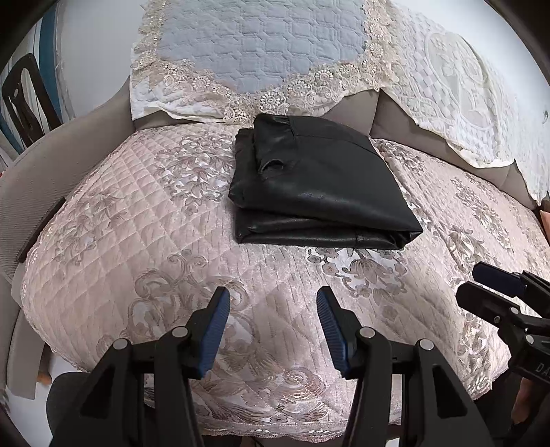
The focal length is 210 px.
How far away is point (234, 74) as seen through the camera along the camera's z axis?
1.307ft

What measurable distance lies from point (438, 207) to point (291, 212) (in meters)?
0.336

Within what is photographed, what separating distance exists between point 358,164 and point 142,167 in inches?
13.57

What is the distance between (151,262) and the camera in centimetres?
18.7

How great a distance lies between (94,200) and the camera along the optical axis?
0.801ft

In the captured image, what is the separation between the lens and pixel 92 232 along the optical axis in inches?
8.03

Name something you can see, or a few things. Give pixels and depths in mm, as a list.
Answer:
- pink quilted cover (137, 240): 204 mm
- black leather-like garment (316, 185): 193 mm

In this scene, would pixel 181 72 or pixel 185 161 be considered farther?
pixel 181 72

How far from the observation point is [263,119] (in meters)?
0.278

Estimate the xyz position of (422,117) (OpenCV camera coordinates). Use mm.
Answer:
(432, -338, 420)

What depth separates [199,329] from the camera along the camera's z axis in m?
0.079

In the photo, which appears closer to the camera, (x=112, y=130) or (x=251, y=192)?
(x=251, y=192)

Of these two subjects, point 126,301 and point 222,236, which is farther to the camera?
point 222,236

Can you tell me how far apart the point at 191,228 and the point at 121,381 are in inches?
7.50

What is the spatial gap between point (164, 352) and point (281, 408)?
0.114 meters

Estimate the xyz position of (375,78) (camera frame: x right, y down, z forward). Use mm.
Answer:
(274, -412, 390)

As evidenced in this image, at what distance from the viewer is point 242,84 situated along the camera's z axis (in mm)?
409

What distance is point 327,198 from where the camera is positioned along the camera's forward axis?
19.1cm
